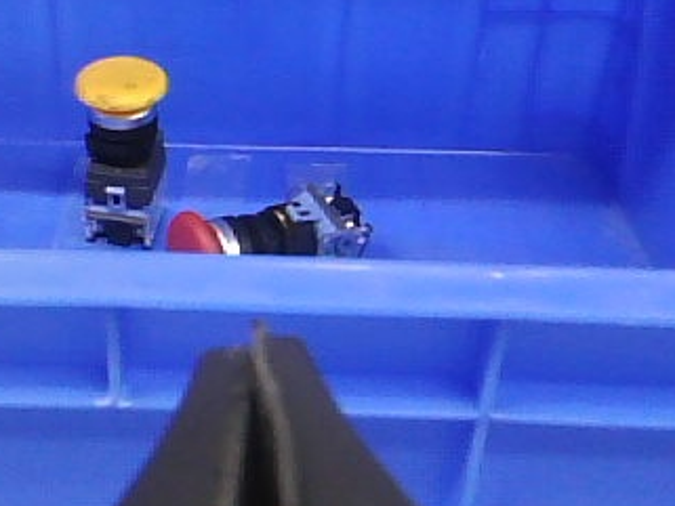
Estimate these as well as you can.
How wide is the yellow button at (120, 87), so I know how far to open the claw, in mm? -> 37
